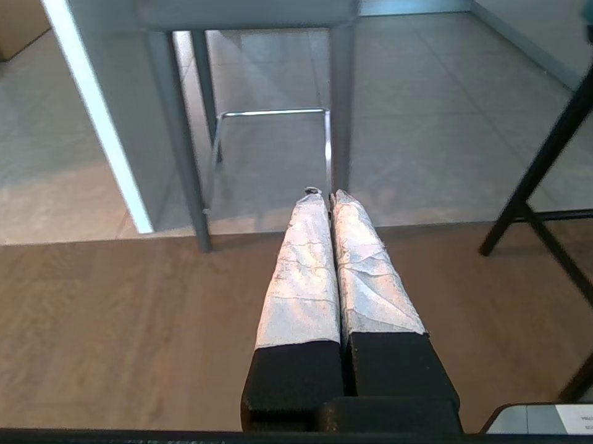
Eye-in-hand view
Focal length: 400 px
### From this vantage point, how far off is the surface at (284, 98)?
1.70 metres.

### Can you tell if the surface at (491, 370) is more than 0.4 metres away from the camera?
Yes.

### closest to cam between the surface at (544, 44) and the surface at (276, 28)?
The surface at (276, 28).

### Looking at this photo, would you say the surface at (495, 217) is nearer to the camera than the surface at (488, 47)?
Yes.

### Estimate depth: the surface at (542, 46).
1.75 metres.

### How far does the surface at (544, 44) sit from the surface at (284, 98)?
1.15 metres.

